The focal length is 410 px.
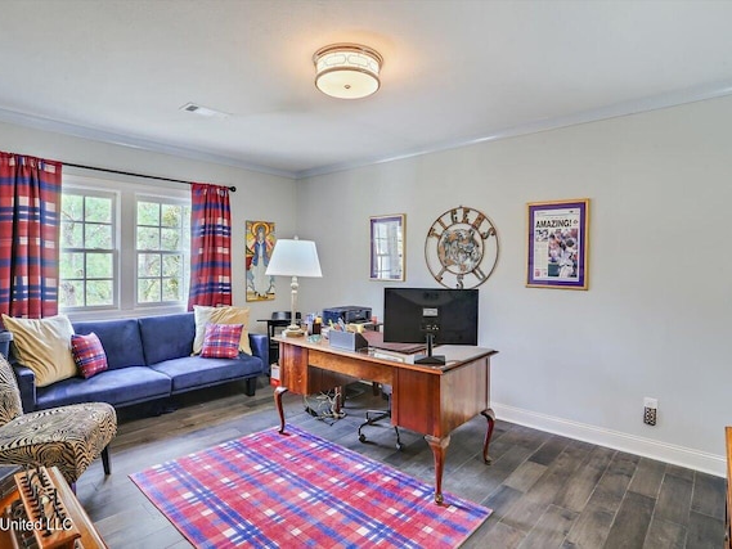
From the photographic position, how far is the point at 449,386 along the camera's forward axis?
2.29 meters

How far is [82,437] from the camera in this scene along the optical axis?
213cm

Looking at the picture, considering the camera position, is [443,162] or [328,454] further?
[443,162]

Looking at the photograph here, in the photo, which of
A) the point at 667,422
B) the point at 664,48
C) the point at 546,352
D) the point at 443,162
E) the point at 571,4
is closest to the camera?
the point at 571,4

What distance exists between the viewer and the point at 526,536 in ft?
6.54

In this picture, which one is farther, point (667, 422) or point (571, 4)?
point (667, 422)

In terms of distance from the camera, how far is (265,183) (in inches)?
199

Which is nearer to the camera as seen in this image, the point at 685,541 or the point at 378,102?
the point at 685,541

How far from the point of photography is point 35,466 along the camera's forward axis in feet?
6.52

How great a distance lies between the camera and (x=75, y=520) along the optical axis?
3.70 ft

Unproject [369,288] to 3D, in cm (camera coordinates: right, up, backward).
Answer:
(5, -16, -454)

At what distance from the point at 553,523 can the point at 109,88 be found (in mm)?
3735

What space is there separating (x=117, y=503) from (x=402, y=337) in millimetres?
1814

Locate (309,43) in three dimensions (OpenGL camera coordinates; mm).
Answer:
(-291, 1196, -2127)

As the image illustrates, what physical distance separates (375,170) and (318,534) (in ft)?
11.3

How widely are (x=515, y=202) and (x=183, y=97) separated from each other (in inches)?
105

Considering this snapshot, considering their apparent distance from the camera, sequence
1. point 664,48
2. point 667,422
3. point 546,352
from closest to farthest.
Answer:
point 664,48 < point 667,422 < point 546,352

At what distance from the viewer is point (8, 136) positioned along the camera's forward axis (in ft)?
10.8

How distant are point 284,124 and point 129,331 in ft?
7.68

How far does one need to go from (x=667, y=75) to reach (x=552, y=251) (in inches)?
52.4

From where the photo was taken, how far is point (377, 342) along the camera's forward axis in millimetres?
2868

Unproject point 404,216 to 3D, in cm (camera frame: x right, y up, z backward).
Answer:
(40, 59, -417)

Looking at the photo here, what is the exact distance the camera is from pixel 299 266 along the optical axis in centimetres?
321
